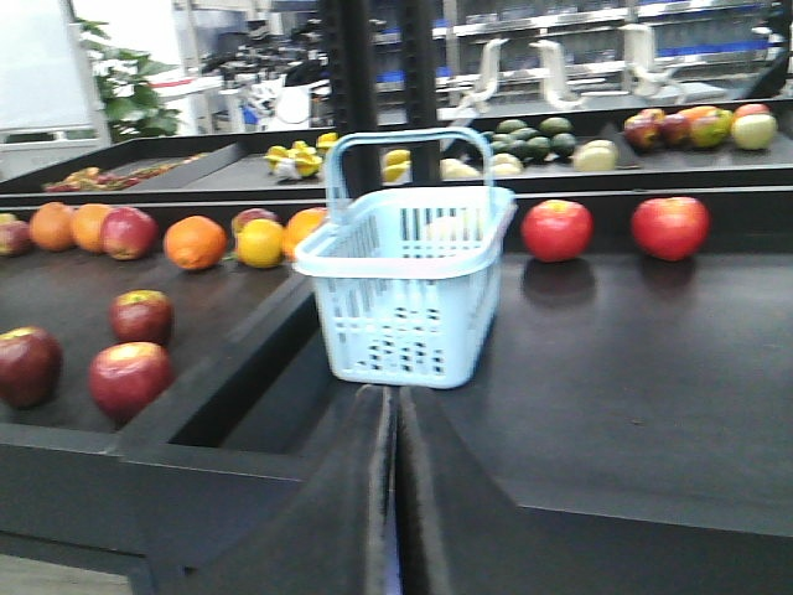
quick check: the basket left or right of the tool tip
Left
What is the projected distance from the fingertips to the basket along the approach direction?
16.7 inches
